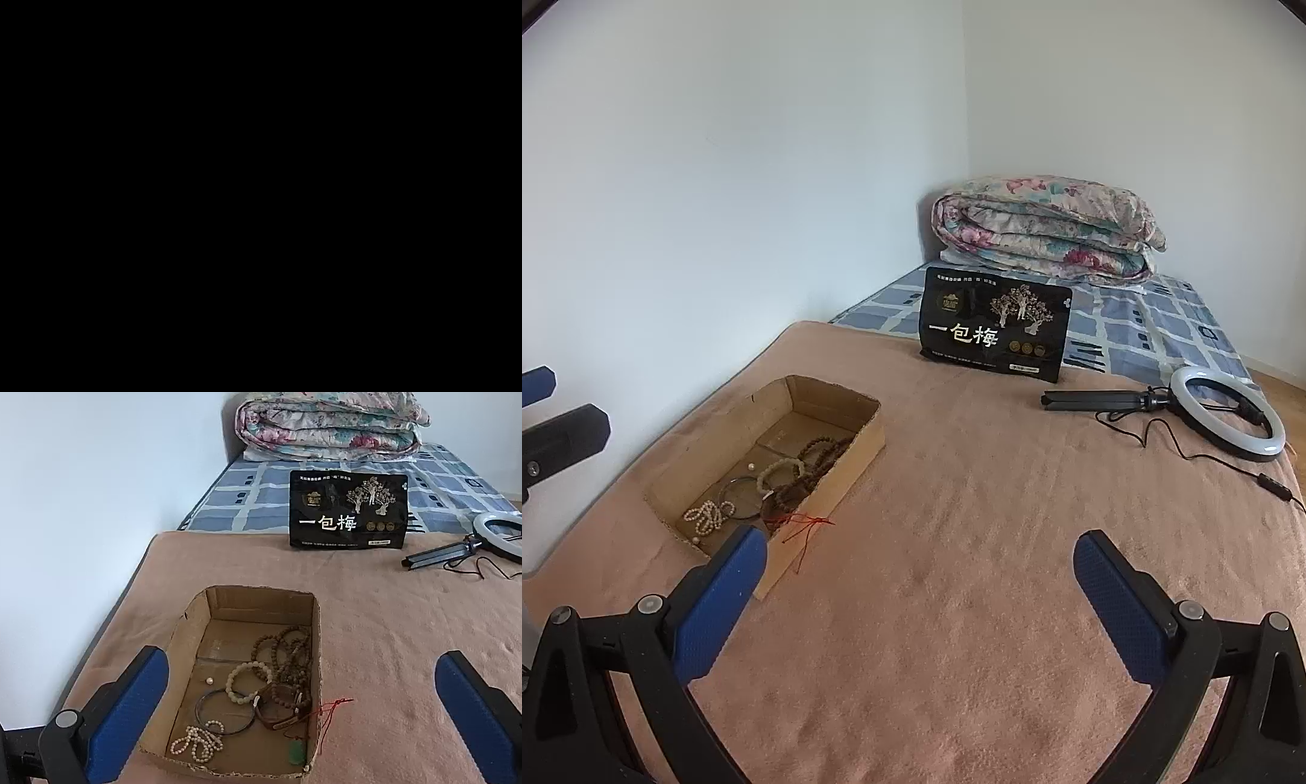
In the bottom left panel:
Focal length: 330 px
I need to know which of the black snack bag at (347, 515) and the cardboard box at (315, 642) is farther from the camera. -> The black snack bag.
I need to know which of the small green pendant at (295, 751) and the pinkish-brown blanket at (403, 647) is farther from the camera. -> The pinkish-brown blanket.
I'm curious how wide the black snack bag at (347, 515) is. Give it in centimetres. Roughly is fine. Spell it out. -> Fifteen centimetres.
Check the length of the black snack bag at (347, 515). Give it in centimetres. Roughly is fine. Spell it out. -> Twenty-four centimetres.
